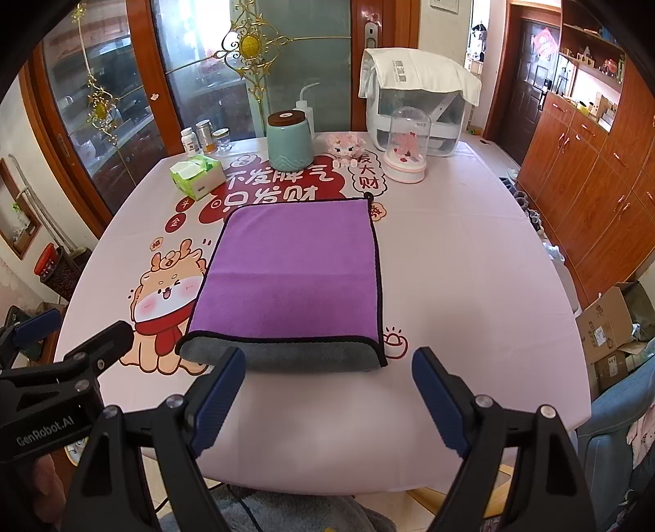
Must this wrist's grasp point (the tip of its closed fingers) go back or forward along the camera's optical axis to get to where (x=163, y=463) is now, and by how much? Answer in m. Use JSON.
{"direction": "back", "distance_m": 0.083}

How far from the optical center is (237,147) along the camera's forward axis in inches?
26.89

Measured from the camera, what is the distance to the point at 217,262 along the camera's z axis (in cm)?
41.3

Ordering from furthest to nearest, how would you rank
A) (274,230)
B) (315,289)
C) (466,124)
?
1. (466,124)
2. (274,230)
3. (315,289)

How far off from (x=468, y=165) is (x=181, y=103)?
95.9 centimetres

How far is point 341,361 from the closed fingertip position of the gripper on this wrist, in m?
0.181

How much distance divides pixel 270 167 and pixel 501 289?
0.592 m

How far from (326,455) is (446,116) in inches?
29.87

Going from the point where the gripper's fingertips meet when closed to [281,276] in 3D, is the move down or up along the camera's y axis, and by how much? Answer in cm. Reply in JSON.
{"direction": "up", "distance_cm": 4.4}

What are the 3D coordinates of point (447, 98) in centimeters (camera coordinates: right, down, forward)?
(29.9, -45.8, 45.0)

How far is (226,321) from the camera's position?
350 millimetres

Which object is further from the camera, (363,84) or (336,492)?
(363,84)

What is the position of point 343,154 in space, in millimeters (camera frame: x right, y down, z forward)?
(37, -302, 544)

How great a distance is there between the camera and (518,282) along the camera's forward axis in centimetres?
37.2

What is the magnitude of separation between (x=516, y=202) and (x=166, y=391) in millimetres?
857

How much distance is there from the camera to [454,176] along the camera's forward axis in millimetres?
554

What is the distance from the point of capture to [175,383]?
0.980 ft

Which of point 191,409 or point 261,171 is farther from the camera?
point 261,171

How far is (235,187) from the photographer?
1.804 feet

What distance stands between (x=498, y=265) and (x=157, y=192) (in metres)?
0.884

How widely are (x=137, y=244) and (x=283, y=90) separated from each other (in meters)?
0.627

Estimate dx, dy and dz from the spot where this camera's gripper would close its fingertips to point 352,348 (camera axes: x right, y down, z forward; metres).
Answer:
(0.029, 0.047, 0.175)

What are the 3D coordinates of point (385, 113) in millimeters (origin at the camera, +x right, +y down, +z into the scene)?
(142, -420, 513)

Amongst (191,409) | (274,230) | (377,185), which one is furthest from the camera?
(377,185)

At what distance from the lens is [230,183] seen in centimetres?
56.2

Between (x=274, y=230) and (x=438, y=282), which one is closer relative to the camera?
(x=438, y=282)

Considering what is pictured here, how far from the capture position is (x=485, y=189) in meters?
0.527
